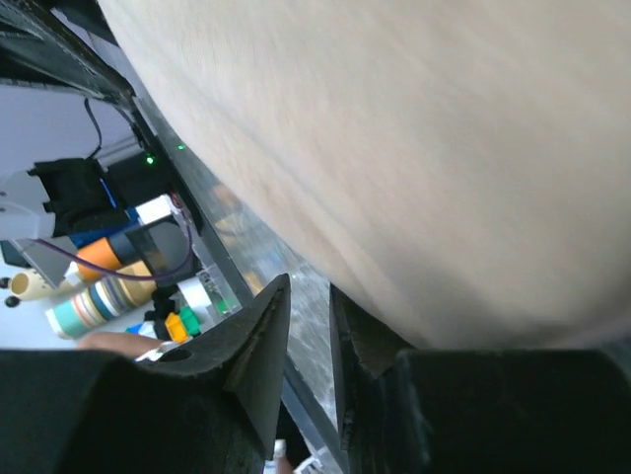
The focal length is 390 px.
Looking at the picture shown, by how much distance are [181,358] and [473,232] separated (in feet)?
0.191

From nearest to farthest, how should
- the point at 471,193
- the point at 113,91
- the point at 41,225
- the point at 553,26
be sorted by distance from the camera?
the point at 553,26, the point at 471,193, the point at 113,91, the point at 41,225

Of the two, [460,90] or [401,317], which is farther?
[401,317]

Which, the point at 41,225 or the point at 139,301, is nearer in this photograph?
the point at 41,225

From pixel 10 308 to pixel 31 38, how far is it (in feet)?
9.324

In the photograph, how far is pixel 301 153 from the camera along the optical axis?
3.98 inches

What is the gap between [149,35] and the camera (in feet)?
0.485

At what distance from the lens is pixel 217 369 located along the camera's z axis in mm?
62

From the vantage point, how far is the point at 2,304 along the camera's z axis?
228.9 centimetres

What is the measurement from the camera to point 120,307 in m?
2.483

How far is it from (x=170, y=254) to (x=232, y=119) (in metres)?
2.554

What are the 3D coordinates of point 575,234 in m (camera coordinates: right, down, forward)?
(0.035, 0.000, 0.054)

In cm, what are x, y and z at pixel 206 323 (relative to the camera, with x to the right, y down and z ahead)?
(-66.7, 50.4, 220.9)

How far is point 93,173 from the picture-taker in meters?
0.466

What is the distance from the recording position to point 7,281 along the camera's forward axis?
226.3 cm

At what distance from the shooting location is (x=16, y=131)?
66.3 cm

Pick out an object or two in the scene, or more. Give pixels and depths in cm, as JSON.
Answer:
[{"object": "tan t-shirt", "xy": [414, 148], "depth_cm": 7.3}]

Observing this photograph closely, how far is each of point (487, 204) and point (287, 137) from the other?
0.057 m
